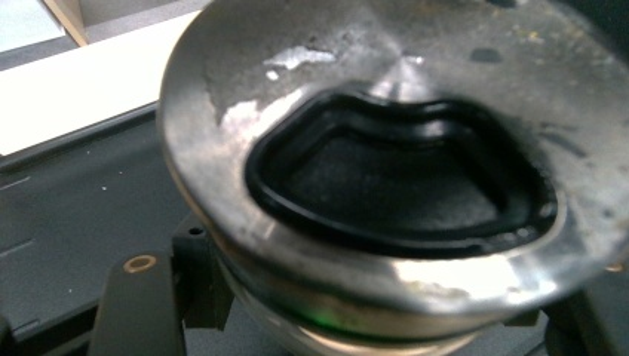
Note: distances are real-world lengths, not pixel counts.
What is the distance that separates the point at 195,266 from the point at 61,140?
0.473ft

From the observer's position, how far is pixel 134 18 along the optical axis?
1.273 meters

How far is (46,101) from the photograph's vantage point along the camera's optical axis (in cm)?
18.7

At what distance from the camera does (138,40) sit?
0.214m

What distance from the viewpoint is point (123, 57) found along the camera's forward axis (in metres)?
0.206

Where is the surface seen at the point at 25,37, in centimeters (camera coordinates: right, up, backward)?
(-96.7, 47.2, -107.3)

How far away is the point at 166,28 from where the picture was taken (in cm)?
22.0

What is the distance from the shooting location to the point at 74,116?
18.0cm

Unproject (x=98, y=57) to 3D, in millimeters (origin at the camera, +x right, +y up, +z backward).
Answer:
(-140, 79, -207)

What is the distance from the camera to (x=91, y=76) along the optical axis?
7.79 inches

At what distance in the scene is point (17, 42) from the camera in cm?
106.5

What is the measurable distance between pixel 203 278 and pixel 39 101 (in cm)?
18.5

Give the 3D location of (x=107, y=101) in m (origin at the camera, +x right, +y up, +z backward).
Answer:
(-0.120, 0.045, -0.186)

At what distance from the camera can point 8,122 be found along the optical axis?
0.587 feet
